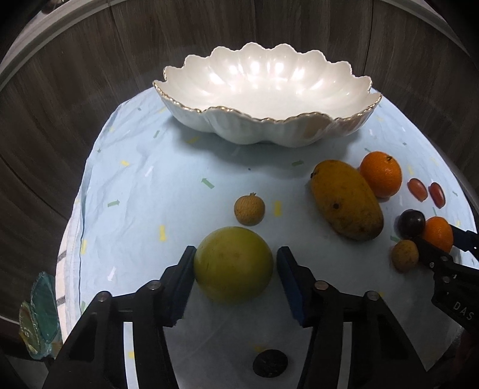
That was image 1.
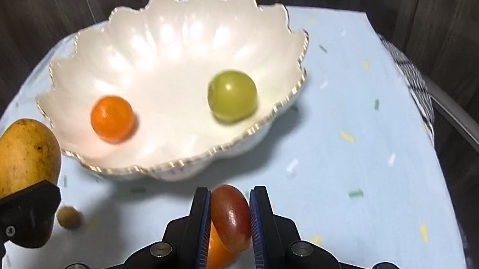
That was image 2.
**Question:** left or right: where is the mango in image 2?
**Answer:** Left.

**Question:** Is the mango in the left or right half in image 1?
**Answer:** Right.

